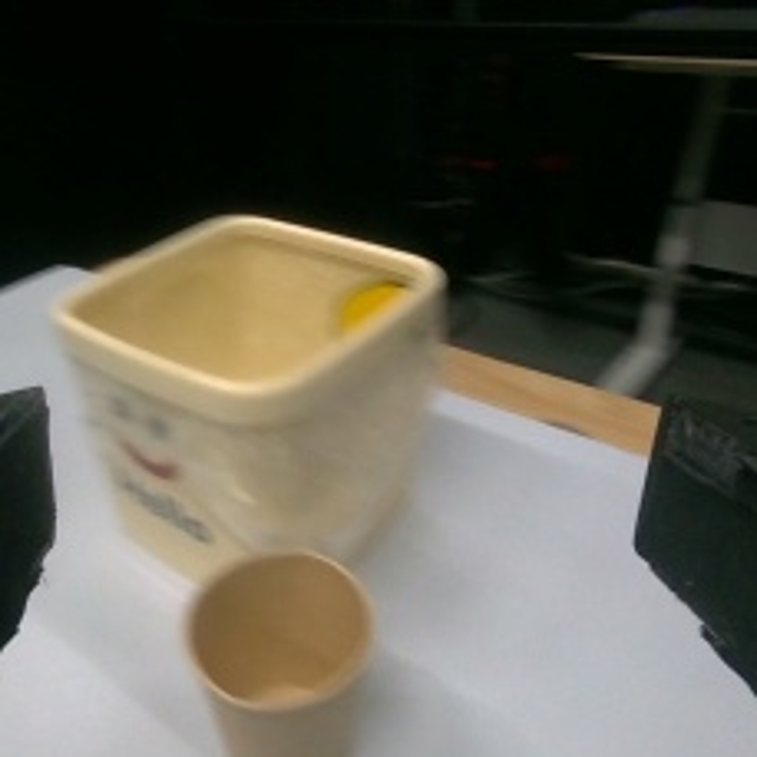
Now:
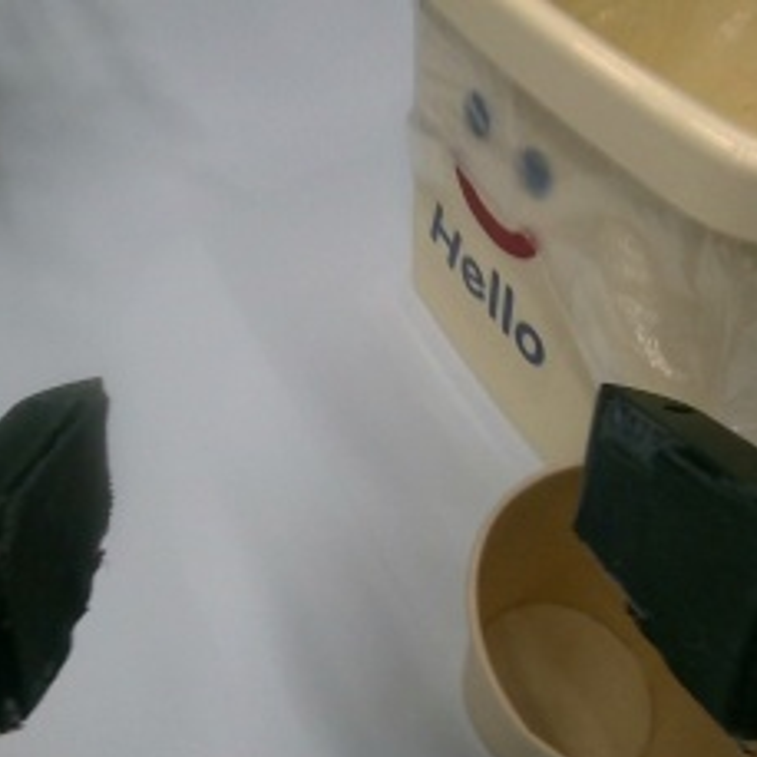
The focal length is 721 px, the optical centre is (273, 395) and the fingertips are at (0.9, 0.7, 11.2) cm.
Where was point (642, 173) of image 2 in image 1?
[200, 410]
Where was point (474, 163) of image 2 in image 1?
[127, 433]
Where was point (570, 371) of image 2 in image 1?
[221, 533]
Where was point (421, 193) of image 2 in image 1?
[105, 464]
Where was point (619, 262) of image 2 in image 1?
[213, 458]
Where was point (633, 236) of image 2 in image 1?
[212, 442]
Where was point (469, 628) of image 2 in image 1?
[201, 673]
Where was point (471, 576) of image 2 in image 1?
[185, 643]
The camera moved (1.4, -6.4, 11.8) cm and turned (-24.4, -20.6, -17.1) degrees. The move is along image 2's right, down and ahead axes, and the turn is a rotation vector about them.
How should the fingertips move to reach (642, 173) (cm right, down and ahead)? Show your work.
In image 1: (200, 410)
Lens distortion: small
Corrected for the turn = (200, 410) rotated by (24.4, 20.6, 17.1) degrees = (519, 99)
Disparity in x = 519 - 642 = -123 px
Pixels from centre = 519 - 273 = 246 px
Depth = (focal length * move right - pixels from centre * move ahead) / disparity = (721 * 1.4 - 246 * 11.8) / (-123) = (1009.4 - 2902.8) / (-123) = -1893.4 / (-123) = 15.4 cm
Right of the camera = (x - centre x) * depth / focal length = (642 - 273) * 15.4 / 721 = 7.9 cm
Down from the camera = (y - centre y) * depth / focal length = (173 - 395) * 15.4 / 721 = -4.7 cm
From the fingertips = (right, down, depth) - fingertips = (7.9, -4.7, 15.4) - (0.9, 0.7, 11.2) = (7.0, -5.4, 4.2) cm
Between the fingers? no
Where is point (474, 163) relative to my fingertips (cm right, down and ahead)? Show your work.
In image 1: (127, 433)
Lens distortion: small
Corrected for the turn = (127, 433) rotated by (24.4, 20.6, 17.1) degrees = (433, 106)
Disparity in y = 106 - 163 = -57 px
Pixels from centre = 106 - 395 = -289 px
Depth = (focal length * move down - pixels from centre * move ahead) / disparity = (721 * (-6.4) - (-289) * 11.8) / (-57) = (-4614.4 - (-3410.2)) / (-57) = -1204.2 / (-57) = 21.1 cm
Right of the camera = (x - centre x) * depth / focal length = (474 - 273) * 21.1 / 721 = 5.9 cm
Down from the camera = (y - centre y) * depth / focal length = (163 - 395) * 21.1 / 721 = -6.8 cm
From the fingertips = (right, down, depth) - fingertips = (5.9, -6.8, 21.1) - (0.9, 0.7, 11.2) = (5.0, -7.5, 9.9) cm
Between the fingers? no
